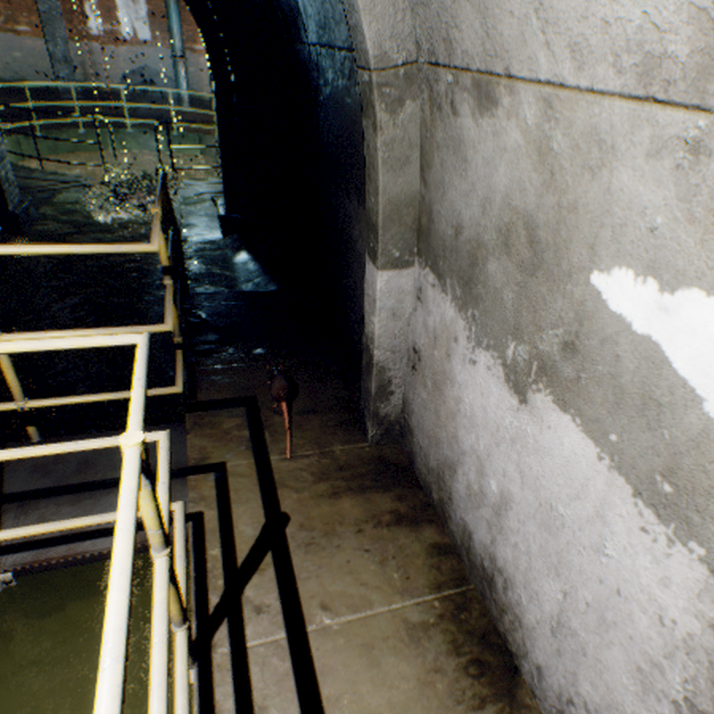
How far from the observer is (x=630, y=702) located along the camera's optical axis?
4.84ft

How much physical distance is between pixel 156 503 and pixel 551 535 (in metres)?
1.43

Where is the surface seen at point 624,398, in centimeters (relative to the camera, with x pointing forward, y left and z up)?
(142, -79, -12)

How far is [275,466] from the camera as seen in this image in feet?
10.8

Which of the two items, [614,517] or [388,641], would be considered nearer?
[614,517]

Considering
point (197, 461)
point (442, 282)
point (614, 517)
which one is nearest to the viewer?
point (614, 517)

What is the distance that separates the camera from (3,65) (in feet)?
62.2

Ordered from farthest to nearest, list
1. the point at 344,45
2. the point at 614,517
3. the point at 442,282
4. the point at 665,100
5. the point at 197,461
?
the point at 344,45 > the point at 197,461 > the point at 442,282 > the point at 614,517 > the point at 665,100

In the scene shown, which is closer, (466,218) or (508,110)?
(508,110)

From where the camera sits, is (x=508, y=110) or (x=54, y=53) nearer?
(x=508, y=110)

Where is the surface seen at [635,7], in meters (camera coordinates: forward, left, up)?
(1.16, -0.62, 0.77)

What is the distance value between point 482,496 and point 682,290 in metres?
1.48

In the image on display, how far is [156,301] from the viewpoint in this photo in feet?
25.2

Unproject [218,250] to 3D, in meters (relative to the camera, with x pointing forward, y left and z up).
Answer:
(9.17, 2.29, 1.75)

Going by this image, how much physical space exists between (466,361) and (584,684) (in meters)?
1.42

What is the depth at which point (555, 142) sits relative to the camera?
157cm

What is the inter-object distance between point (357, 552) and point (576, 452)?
150cm

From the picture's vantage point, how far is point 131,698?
295 centimetres

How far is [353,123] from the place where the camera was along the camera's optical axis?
3745 millimetres

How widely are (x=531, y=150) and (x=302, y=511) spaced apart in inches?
87.6

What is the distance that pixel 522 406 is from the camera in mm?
1970

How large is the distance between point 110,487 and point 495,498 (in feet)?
7.45

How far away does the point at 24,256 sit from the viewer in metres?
8.36
